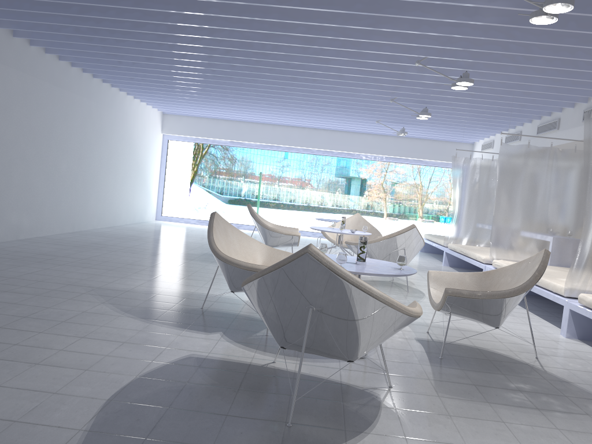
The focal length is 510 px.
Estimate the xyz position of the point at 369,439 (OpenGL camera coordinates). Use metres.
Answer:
(0.30, -0.88, -2.08)

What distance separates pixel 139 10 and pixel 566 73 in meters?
4.40

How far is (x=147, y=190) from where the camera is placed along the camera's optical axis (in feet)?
36.7

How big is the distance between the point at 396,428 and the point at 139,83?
7.65 metres

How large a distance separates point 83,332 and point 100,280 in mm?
1606

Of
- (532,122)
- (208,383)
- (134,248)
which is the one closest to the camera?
(208,383)

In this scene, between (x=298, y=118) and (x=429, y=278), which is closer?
(x=429, y=278)

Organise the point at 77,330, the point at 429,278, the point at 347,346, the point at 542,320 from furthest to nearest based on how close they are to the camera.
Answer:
the point at 542,320
the point at 429,278
the point at 77,330
the point at 347,346

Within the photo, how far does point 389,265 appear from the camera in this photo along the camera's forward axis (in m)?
3.55

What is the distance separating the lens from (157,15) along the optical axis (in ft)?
16.1

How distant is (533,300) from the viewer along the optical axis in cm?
598

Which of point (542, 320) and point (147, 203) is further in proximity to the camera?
point (147, 203)

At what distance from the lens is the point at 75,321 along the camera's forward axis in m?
3.27

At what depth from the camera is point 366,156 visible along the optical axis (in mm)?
11603

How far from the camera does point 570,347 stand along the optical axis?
395 centimetres

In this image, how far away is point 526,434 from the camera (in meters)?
2.28

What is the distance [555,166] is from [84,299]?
18.3ft

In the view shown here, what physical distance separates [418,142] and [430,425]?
383 inches

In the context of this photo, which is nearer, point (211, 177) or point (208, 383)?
point (208, 383)

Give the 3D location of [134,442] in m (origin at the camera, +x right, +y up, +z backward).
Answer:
(-0.59, -0.80, -1.86)

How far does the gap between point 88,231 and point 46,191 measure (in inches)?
50.7

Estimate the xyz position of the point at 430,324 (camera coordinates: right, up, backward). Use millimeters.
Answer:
(1028, -781, -3922)

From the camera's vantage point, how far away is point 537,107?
23.3ft
